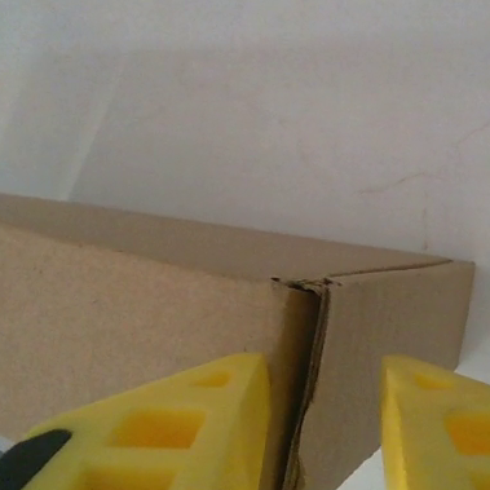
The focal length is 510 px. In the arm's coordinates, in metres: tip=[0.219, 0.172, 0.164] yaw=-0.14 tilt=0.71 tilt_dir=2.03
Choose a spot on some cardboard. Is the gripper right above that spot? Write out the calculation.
Cardboard: pixel (48, 305)
Spot straight below the gripper: (342, 368)
Error right in the image ≈ -0.076 m
Error up in the image ≈ 0.009 m
Image right, in the arm's axes = (cos(yaw), sin(yaw)) = (cos(-0.14), sin(-0.14)) = (0.990, -0.140)
Image up, in the arm's axes = (-sin(yaw), cos(yaw)) = (0.140, 0.990)
Move = error right × image right + error up × image up = -0.076 × (0.990, -0.140) + 0.009 × (0.140, 0.990) = (-0.074, 0.020) m
New position = tip + move = (0.219, 0.172) + (-0.074, 0.020) = (0.145, 0.192) m
Distance to move = √((-0.074)² + 0.020²) = 0.077 m
Lined up (within 0.02 m)? 0.077 ≥ 0.02, so no
